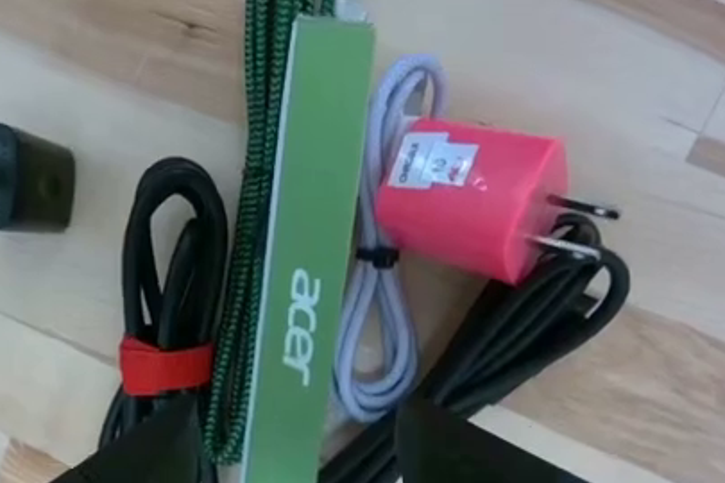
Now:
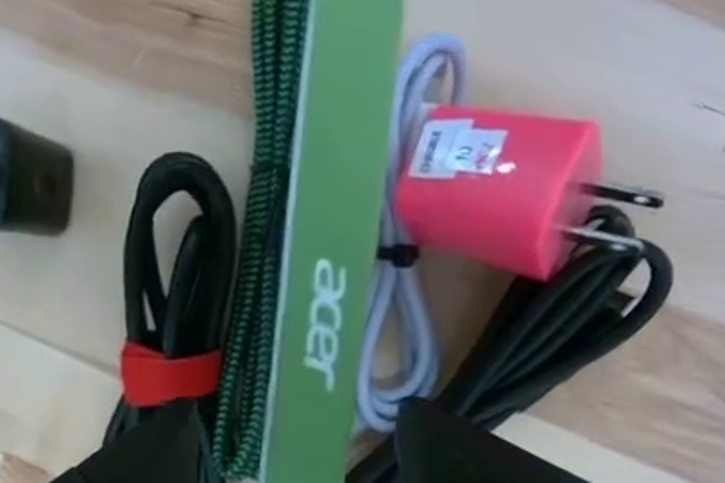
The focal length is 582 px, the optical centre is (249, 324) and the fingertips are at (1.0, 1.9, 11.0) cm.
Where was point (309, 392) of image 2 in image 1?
[287, 387]
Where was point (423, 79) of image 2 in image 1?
[404, 93]
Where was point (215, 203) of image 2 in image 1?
[208, 205]
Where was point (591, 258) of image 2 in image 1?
[555, 265]
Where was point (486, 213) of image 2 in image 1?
[458, 221]
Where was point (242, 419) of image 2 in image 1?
[232, 409]
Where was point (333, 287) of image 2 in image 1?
[309, 293]
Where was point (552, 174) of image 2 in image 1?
[518, 188]
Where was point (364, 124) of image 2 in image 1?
[339, 147]
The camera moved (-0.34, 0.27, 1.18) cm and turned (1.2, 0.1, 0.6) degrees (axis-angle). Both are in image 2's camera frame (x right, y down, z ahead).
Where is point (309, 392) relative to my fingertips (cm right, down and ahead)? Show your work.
In image 1: (287, 387)
Lens distortion: small
Without the rotation = (287, 387) rotated by (-1.2, -0.1, -0.6) degrees = (287, 399)
Parallax in x = 287 - 309 = -22 px
Pixels from centre = 287 - 249 = 38 px
Depth = (focal length * move right - pixels from centre * move ahead) / parallax = (582 * (-0.34) - 38 * 1.18) / (-22) = (-197.88 - 44.84) / (-22) = -242.72 / (-22) = 11.0 cm
Right of the camera = (x - centre x) * depth / focal length = (309 - 249) * 11.0 / 582 = 1.1 cm
Down from the camera = (y - centre y) * depth / focal length = (392 - 324) * 11.0 / 582 = 1.3 cm
From the fingertips = (right, down, depth) - fingertips = (1.1, 1.3, 11.0) - (1.0, 1.9, 11.0) = (0.1, -0.6, 0.0) cm
Between the fingers? yes
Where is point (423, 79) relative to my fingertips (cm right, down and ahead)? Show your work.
In image 1: (404, 93)
Lens distortion: small
Without the rotation = (404, 93) rotated by (-1.2, -0.1, -0.6) degrees = (399, 106)
Parallax in y = 106 - 79 = 27 px
Pixels from centre = 106 - 324 = -218 px
Depth = (focal length * move down - pixels from centre * move ahead) / parallax = (582 * 0.27 - (-218) * 1.18) / 27 = (157.14 - (-257.24)) / 27 = 414.38 / 27 = 15.3 cm
Right of the camera = (x - centre x) * depth / focal length = (423 - 249) * 15.3 / 582 = 4.6 cm
Down from the camera = (y - centre y) * depth / focal length = (79 - 324) * 15.3 / 582 = -6.4 cm
From the fingertips = (right, down, depth) - fingertips = (4.6, -6.4, 15.3) - (1.0, 1.9, 11.0) = (3.6, -8.3, 4.3) cm
Between the fingers? no
